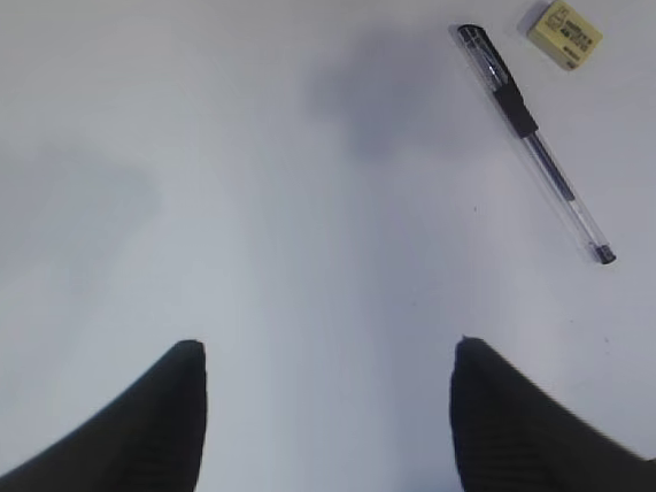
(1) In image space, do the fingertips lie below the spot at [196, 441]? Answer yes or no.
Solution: No
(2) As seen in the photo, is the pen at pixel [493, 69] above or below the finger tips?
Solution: Above
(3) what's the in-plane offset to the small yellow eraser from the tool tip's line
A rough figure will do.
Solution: Right by 0.12m, then up by 0.06m
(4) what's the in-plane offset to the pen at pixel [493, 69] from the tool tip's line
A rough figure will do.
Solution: Right by 0.09m, then up by 0.04m
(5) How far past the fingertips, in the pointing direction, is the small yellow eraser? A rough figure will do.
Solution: 0.22m
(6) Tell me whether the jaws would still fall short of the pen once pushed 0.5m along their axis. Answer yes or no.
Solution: No
